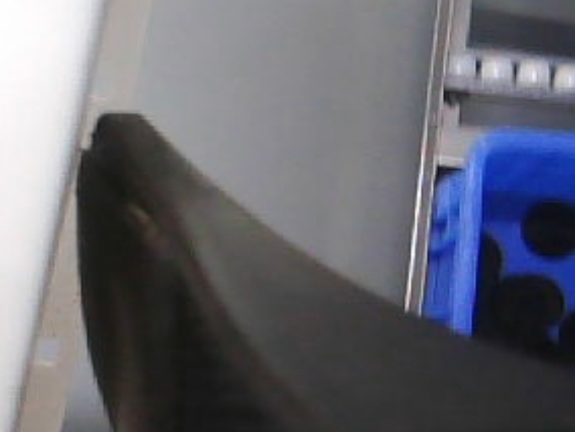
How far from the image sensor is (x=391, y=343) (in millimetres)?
73

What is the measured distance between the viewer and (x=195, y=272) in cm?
8.5

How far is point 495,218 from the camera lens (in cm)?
93.4

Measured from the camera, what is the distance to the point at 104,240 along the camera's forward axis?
0.382 ft

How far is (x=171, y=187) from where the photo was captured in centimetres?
10.2

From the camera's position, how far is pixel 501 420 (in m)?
0.062

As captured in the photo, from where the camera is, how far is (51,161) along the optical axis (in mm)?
92

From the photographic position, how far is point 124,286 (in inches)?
4.25

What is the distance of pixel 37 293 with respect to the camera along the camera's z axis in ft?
0.296
